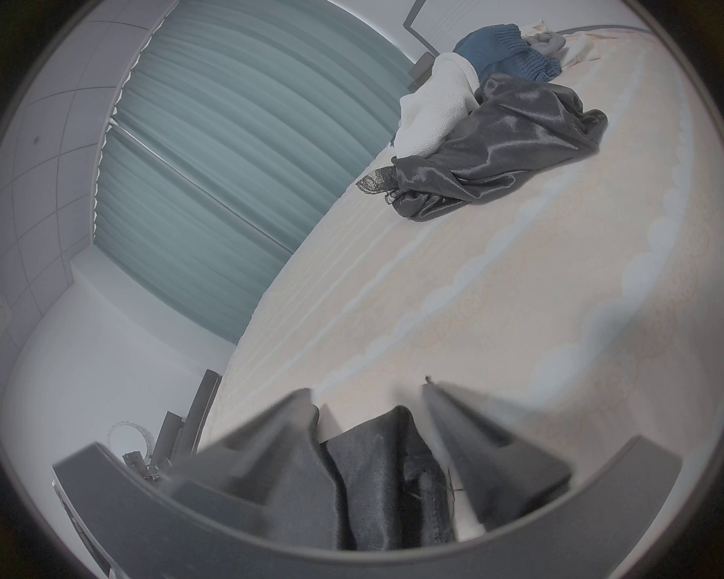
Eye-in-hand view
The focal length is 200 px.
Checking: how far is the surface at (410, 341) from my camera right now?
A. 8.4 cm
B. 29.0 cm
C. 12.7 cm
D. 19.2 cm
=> C.
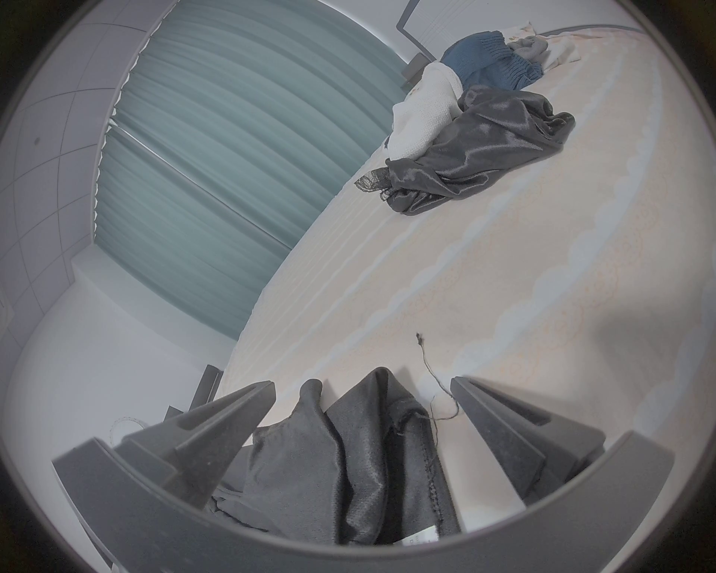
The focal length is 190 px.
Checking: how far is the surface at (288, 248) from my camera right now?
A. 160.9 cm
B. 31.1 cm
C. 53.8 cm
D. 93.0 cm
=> A.
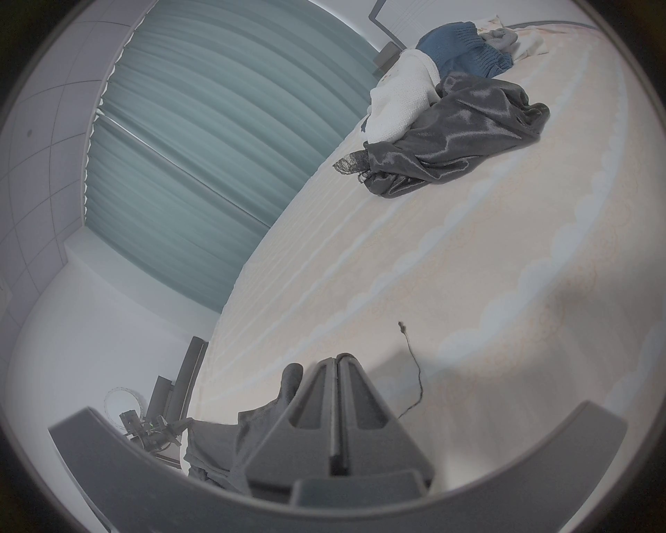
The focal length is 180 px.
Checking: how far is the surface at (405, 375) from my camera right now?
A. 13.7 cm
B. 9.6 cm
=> B.
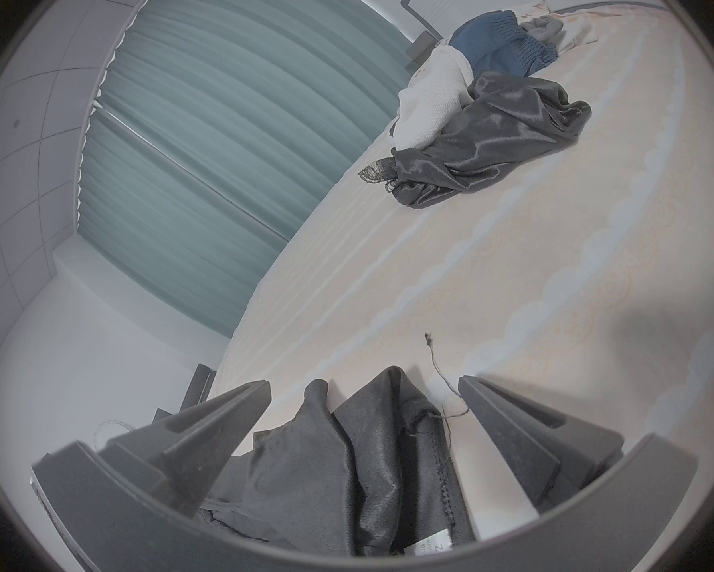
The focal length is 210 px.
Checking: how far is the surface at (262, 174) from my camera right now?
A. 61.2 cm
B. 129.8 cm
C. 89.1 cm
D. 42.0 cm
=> B.
